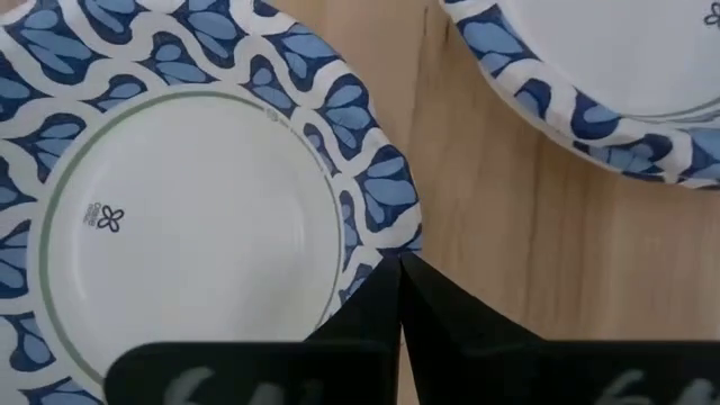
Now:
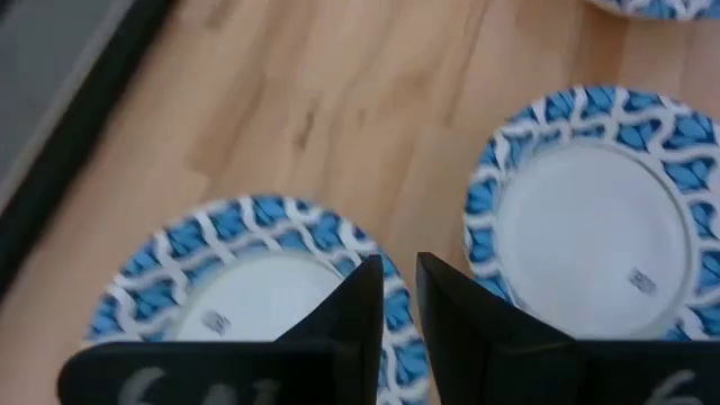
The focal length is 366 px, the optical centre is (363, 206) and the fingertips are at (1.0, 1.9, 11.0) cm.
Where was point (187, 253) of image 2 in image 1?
[8, 114]
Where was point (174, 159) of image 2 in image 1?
out of view
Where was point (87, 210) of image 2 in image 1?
out of view
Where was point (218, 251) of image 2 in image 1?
[63, 103]
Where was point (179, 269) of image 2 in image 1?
[6, 141]
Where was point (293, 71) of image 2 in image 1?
out of view
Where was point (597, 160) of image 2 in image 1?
out of view
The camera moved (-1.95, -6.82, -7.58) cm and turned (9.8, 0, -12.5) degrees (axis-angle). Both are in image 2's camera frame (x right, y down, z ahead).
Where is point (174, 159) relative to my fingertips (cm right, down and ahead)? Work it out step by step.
In image 1: out of view, so can't triangulate
Depth by eye ≈ 26.4 cm
Right of the camera ≈ -13.8 cm
Down from the camera ≈ -3.4 cm
From the fingertips = (right, down, depth) − fingertips = (-13.8, -3.4, 26.4) − (1.0, 1.9, 11.0) = (-14.8, -5.3, 15.4) cm
Would closing now pinch that exact spot? no
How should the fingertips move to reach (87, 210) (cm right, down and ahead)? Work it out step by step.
In image 1: out of view, so can't triangulate
Depth by eye ≈ 25.4 cm
Right of the camera ≈ -19.5 cm
Down from the camera ≈ 0.3 cm
From the fingertips = (right, down, depth) − fingertips = (-19.5, 0.3, 25.4) − (1.0, 1.9, 11.0) = (-20.5, -1.6, 14.4) cm
Would closing now pinch that exact spot? no
